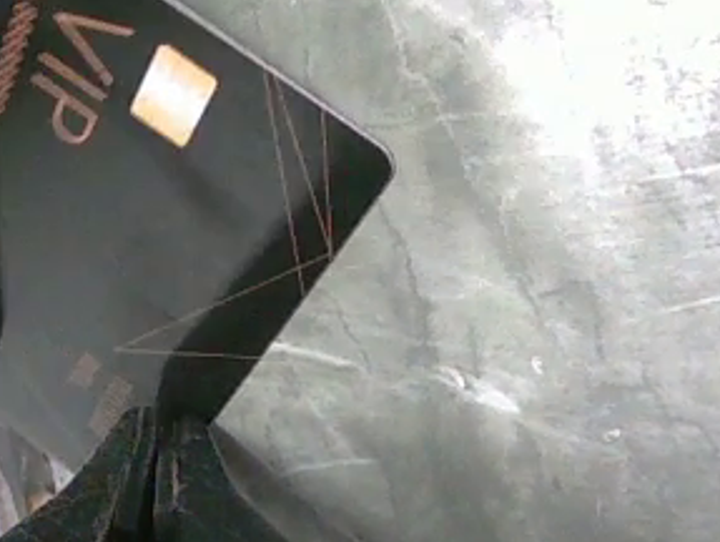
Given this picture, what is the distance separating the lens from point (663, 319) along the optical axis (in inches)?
3.88

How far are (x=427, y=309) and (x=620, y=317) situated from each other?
0.077 ft

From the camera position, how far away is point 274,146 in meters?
0.127

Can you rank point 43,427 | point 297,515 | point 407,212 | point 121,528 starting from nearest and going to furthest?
point 121,528 < point 407,212 < point 297,515 < point 43,427

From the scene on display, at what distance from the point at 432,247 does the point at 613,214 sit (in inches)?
0.86

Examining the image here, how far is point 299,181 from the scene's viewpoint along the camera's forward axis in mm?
126

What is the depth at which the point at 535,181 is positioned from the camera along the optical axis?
0.344 feet

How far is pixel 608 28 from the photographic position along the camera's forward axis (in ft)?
0.319

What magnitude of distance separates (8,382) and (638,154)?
12.6 centimetres

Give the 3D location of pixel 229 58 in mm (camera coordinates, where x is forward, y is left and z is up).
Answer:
(129, 17, 28)

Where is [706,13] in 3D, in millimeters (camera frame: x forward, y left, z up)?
(91, -29, 22)

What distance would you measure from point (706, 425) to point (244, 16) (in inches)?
2.87

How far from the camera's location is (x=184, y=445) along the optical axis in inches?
4.87

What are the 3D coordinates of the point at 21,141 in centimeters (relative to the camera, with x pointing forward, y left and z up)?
(15.7, 5.6, 2.1)

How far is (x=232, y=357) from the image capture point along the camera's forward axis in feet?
0.460

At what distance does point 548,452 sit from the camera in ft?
0.359

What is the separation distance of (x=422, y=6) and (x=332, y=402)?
0.051m

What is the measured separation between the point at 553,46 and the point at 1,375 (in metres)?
0.123

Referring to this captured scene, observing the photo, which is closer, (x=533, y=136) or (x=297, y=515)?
(x=533, y=136)

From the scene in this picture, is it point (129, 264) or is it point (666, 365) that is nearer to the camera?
point (666, 365)

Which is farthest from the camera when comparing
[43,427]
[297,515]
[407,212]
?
[43,427]

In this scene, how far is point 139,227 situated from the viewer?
146mm

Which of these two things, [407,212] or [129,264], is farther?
[129,264]
